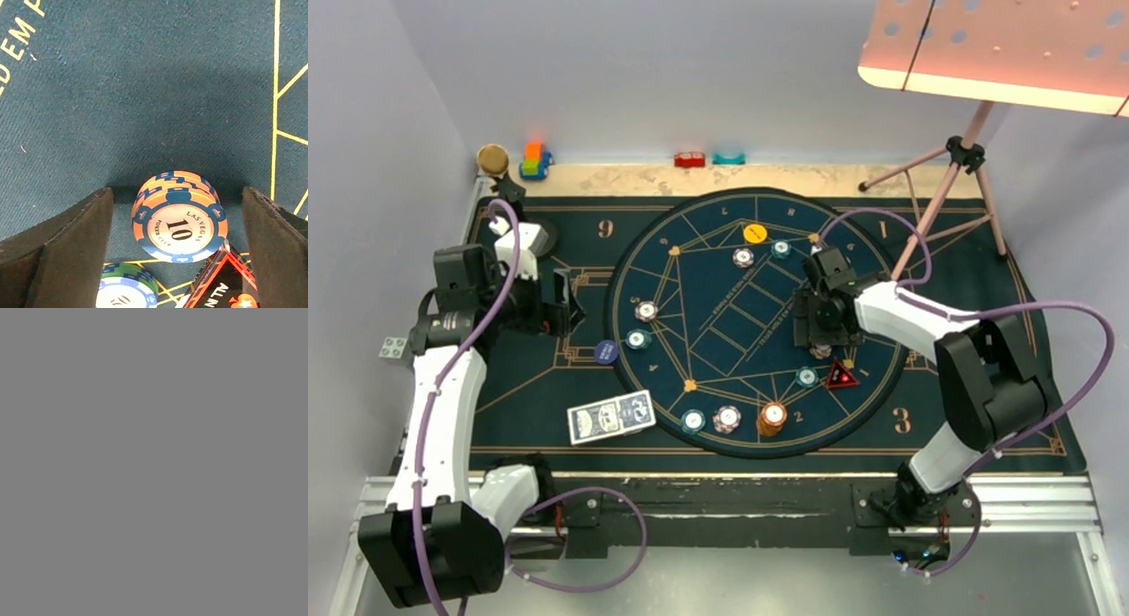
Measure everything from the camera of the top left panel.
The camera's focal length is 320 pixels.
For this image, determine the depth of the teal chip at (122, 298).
17.2 cm

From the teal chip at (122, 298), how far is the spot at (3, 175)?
8.8 cm

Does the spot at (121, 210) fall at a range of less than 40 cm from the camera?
Yes

